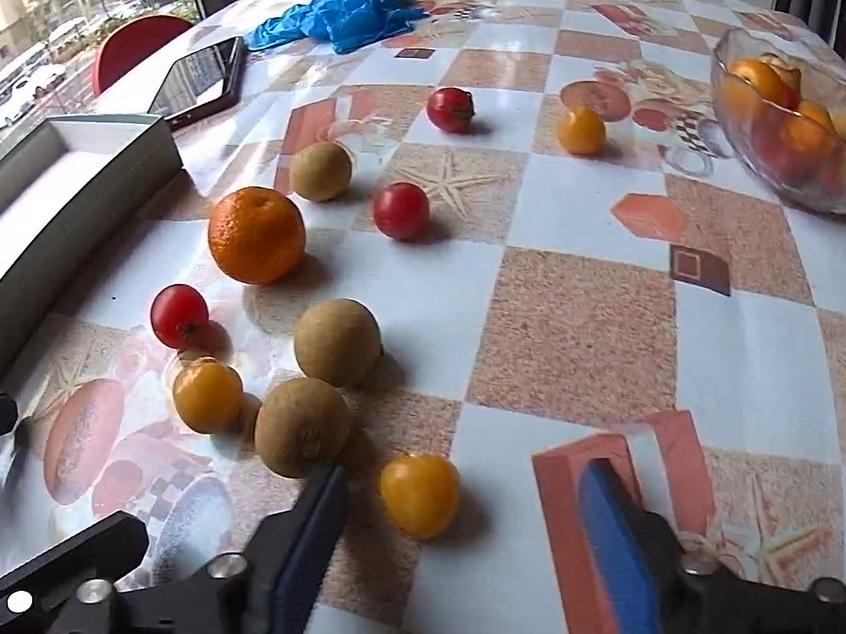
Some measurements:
Tell me the distance from the camera to the phone at (200,84). Approximately 29.2 cm.
Hey, how wide's the small yellow fruit at (418,487)? Approximately 1.8 cm.
Measure the small yellow fruit at (418,487) to the red cherry tomato at (179,311), straight line. Approximately 10.5 cm.
How far is the small yellow fruit at (418,487) from where the picture was taken? Approximately 10.9 cm.
